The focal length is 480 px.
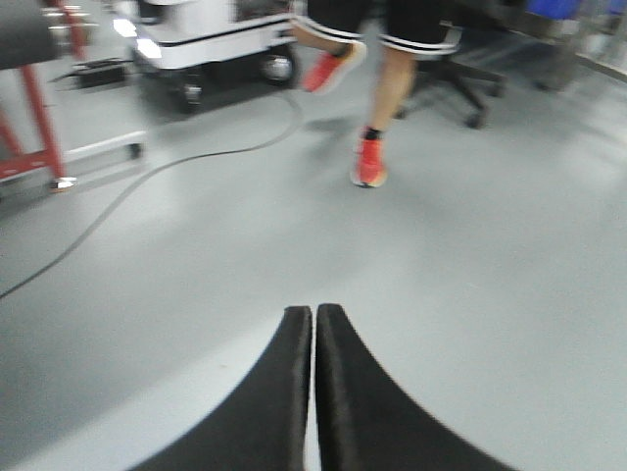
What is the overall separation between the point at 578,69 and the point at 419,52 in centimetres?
177.7

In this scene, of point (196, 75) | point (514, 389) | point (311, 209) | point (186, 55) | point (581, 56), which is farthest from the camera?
point (581, 56)

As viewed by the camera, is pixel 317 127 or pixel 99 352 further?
pixel 317 127

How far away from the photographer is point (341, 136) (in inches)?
81.74

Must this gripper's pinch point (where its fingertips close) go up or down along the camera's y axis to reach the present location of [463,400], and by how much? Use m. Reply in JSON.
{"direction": "down", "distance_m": 0.412}

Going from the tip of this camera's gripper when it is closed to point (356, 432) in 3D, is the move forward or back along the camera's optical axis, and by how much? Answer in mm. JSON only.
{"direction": "back", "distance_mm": 54}

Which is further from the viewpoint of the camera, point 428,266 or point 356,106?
point 356,106

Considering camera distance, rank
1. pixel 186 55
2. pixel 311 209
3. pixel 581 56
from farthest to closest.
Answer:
pixel 581 56, pixel 186 55, pixel 311 209

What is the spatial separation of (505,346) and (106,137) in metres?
1.637

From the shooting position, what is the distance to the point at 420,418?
7.2 cm

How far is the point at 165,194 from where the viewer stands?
1.707 metres

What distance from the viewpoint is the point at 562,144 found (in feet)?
7.013

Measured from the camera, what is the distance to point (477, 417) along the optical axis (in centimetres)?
115.5

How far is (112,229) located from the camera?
1562 mm

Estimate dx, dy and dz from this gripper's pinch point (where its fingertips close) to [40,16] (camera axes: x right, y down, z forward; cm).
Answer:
(-46.8, -37.9, 71.9)

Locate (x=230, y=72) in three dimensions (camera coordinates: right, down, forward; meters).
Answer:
(-0.388, -0.694, 2.294)

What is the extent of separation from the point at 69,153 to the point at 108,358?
2.852 feet

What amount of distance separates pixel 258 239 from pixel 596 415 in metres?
1.027

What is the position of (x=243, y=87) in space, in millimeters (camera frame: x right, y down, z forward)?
(-337, -637, 2354)

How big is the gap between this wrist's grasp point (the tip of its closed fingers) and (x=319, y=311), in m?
0.007

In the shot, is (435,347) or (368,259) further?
(368,259)

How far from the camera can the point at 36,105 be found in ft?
4.943

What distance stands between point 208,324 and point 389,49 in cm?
100.4

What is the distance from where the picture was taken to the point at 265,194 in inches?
68.48

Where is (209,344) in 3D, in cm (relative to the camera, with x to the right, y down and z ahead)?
(-26.9, 32.7, 126.1)

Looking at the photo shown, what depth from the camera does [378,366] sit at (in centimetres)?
8.6

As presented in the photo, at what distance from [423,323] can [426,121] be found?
3.815 feet
